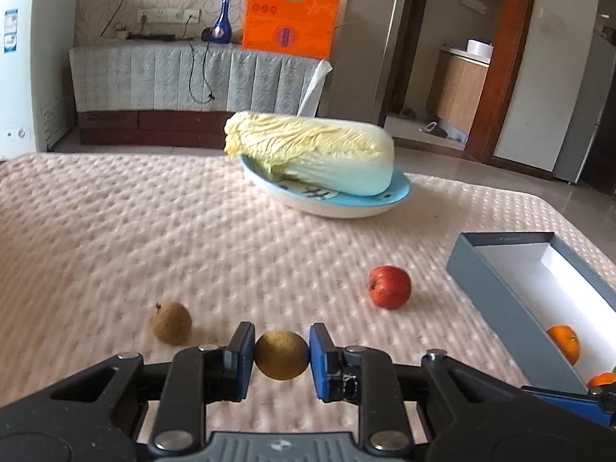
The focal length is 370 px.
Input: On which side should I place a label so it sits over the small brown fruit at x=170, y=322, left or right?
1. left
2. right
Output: 1
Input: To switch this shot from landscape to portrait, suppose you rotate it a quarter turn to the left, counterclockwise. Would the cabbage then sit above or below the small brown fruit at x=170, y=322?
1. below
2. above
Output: 2
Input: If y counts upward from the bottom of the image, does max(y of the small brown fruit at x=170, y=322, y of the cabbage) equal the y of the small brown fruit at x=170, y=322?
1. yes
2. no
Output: 2
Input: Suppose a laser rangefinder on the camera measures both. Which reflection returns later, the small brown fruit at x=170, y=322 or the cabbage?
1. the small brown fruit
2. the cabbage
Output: 2
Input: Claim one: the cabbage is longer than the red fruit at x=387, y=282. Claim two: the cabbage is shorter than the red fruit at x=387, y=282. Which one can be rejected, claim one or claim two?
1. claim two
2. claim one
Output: 1
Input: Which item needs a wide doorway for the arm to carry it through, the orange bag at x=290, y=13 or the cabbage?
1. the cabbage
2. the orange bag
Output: 2
